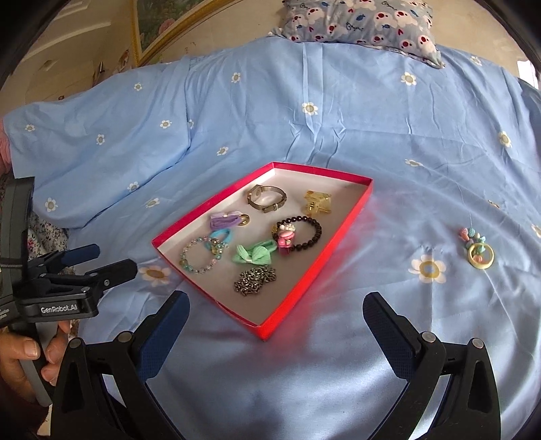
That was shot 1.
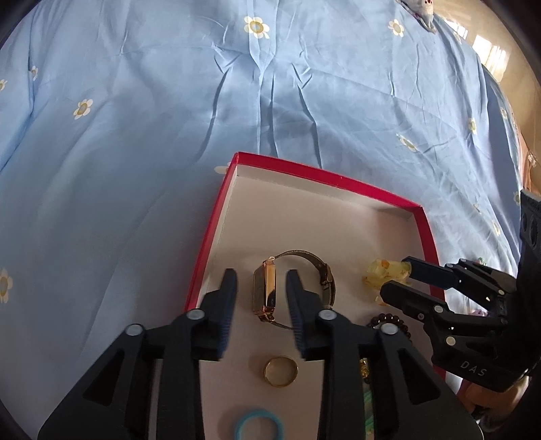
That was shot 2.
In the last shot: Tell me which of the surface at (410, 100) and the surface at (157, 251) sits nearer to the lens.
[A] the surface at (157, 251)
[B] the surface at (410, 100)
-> A
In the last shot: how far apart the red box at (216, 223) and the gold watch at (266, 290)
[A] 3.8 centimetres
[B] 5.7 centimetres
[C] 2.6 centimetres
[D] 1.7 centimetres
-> B
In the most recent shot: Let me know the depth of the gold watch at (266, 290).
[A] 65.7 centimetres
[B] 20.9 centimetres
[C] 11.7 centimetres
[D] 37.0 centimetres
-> C
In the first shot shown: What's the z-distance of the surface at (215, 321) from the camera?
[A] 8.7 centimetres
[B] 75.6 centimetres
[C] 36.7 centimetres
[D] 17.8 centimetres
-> D
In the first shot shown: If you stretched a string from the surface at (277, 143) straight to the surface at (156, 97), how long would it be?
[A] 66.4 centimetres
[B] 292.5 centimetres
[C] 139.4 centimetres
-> A
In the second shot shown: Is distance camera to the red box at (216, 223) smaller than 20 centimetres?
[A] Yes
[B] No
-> A
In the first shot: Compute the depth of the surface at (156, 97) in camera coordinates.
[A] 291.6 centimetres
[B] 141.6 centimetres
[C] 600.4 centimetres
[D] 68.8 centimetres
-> D
